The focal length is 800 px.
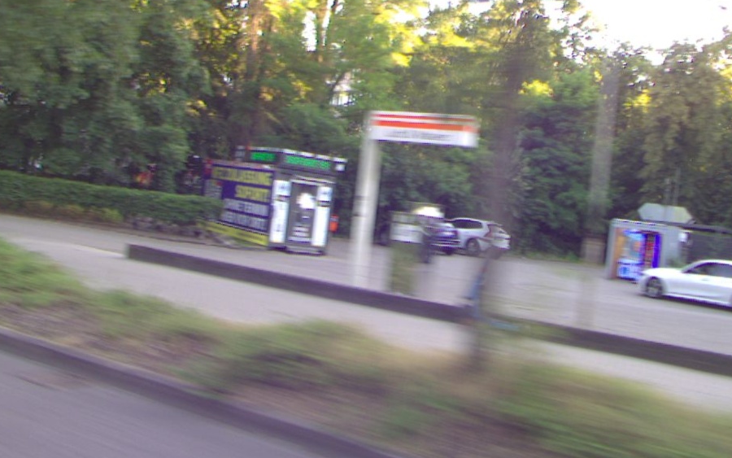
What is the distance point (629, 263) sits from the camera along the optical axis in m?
30.8

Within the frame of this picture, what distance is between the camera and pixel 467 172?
40936mm

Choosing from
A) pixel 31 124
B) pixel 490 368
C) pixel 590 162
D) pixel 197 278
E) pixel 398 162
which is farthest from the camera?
pixel 590 162

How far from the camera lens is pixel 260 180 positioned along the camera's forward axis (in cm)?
2791

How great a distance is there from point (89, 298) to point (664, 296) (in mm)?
20188

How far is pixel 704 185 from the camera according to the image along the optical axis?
2007 inches

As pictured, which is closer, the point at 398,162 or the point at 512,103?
the point at 512,103

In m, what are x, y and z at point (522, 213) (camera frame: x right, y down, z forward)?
(8.46, -0.81, 42.65)

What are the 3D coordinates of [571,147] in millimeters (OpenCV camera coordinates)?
(12018, -4582, 46093)

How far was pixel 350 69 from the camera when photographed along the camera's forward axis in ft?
118

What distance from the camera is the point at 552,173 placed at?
44286mm

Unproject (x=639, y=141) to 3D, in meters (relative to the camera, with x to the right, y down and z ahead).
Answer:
(18.06, -5.52, 51.80)

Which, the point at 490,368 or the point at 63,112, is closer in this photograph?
the point at 490,368

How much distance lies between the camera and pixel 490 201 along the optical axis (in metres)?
5.87

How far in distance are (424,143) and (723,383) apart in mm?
5695

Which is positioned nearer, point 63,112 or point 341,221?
point 63,112

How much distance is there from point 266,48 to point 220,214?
14.9 metres

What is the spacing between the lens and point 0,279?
977 centimetres

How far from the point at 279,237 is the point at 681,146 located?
1183 inches

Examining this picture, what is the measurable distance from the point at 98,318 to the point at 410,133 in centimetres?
618

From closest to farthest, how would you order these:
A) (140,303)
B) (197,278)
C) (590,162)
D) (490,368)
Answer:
(490,368), (140,303), (197,278), (590,162)

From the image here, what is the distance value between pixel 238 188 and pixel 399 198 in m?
10.1

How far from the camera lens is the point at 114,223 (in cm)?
2931
